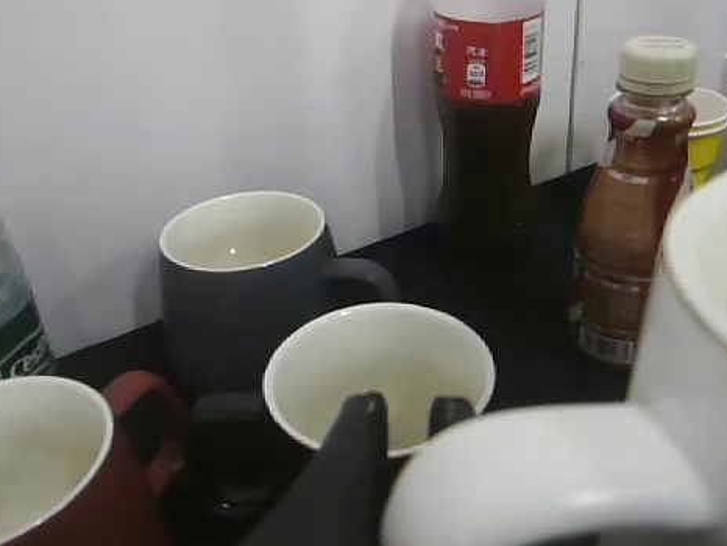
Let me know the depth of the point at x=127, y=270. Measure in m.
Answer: 0.422
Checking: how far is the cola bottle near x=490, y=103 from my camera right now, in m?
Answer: 0.411
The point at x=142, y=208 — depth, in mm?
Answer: 412
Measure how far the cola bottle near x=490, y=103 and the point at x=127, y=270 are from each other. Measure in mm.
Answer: 217
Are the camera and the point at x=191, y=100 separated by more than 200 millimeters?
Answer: Yes
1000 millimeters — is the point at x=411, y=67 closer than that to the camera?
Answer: Yes
